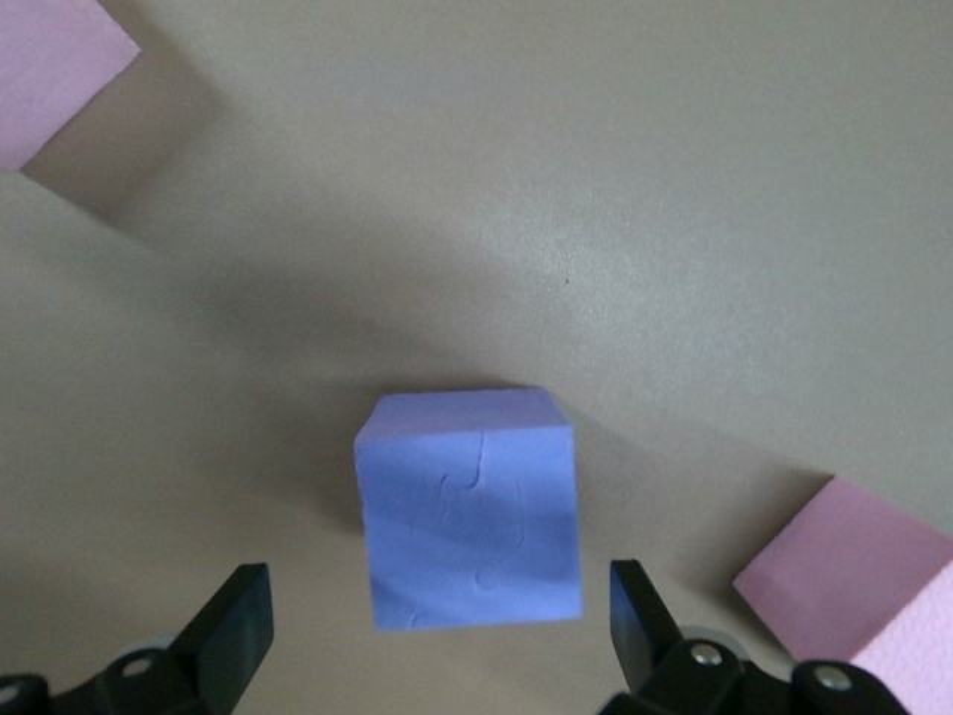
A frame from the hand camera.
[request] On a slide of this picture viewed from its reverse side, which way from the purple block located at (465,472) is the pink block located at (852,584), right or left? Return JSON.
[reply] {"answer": "left"}
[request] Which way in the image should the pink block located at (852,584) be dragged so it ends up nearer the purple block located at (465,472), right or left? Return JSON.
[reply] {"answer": "left"}
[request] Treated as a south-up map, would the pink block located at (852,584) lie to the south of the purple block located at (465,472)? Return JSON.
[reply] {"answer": "no"}
